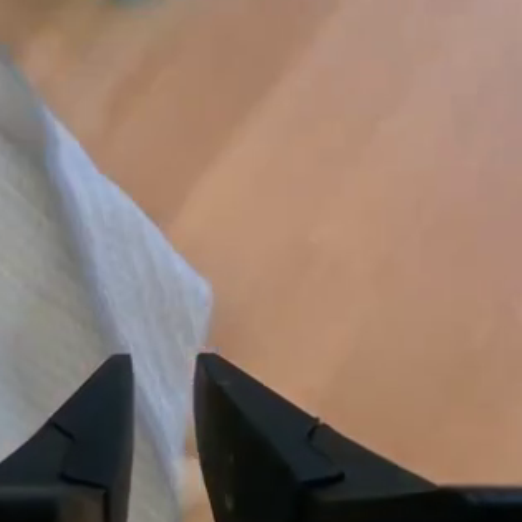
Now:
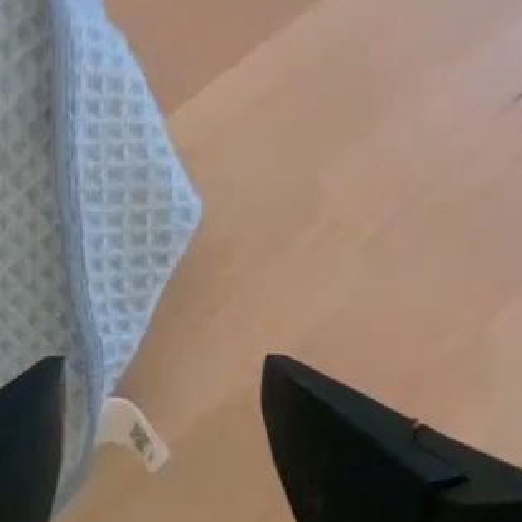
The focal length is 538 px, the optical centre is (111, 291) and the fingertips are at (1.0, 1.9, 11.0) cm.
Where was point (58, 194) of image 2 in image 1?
[96, 313]
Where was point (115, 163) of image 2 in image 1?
[133, 282]
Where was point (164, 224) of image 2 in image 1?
[184, 315]
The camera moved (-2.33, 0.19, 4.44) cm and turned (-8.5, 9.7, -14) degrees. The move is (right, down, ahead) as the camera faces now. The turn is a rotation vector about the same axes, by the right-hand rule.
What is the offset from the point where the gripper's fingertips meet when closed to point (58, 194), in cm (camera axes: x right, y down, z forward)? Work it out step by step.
Same point in image 1: (96, 313)
Lens distortion: small
Without the rotation = (96, 313) rotated by (8.5, -9.7, 14) degrees = (9, 217)
Shift in x = 9 − 58 = -49 px
Pixels from centre = 9 − 111 = -102 px
Depth = (focal length × move right − pixels from centre × move ahead) ÷ shift = (538 × (-2.33) − (-102) × 4.44) ÷ (-49) = (-1253.54 − (-452.88)) ÷ (-49) = -800.66 ÷ (-49) = 16.3 cm
Right of the camera = (x − centre x) × depth ÷ focal length = (58 − 111) × 16.3 ÷ 538 = -1.6 cm
Down from the camera = (y − centre y) × depth ÷ focal length = (194 − 291) × 16.3 ÷ 538 = -2.9 cm
Offset = (right, down, depth) − fingertips = (-1.6, -2.9, 16.3) − (1.0, 1.9, 11.0) = (-2.6, -4.8, 5.3) cm
Is that point where the fingertips would close? no
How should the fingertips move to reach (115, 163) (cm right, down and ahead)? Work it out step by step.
Same point in image 1: (133, 282)
Lens distortion: small
Without the rotation = (133, 282) rotated by (8.5, -9.7, 14) degrees = (53, 196)
Shift in x = 53 − 115 = -62 px
Pixels from centre = 53 − 111 = -58 px
Depth = (focal length × move right − pixels from centre × move ahead) ÷ shift = (538 × (-2.33) − (-58) × 4.44) ÷ (-62) = (-1253.54 − (-257.52)) ÷ (-62) = -996.02 ÷ (-62) = 16.1 cm
Right of the camera = (x − centre x) × depth ÷ focal length = (115 − 111) × 16.1 ÷ 538 = 0.1 cm
Down from the camera = (y − centre y) × depth ÷ focal length = (163 − 291) × 16.1 ÷ 538 = -3.8 cm
Offset = (right, down, depth) − fingertips = (0.1, -3.8, 16.1) − (1.0, 1.9, 11.0) = (-0.9, -5.7, 5.1) cm
Is that point where the fingertips would close? no
